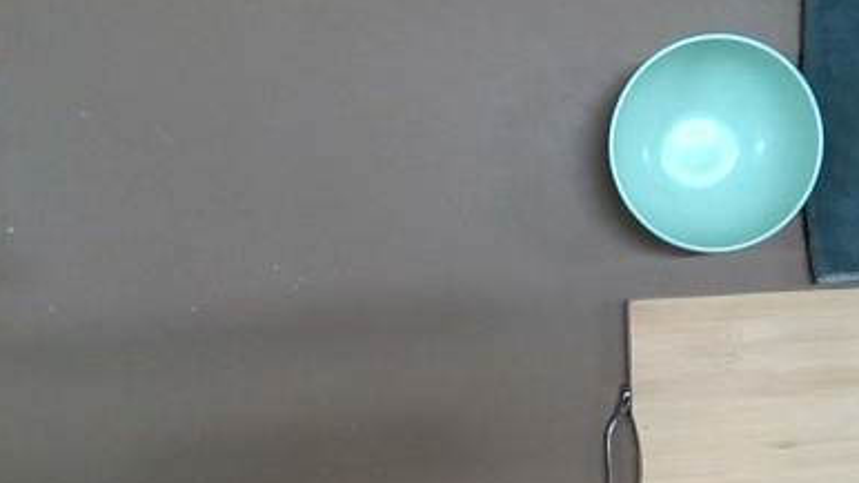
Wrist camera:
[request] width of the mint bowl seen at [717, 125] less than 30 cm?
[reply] yes
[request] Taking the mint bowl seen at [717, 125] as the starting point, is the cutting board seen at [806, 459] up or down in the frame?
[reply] down
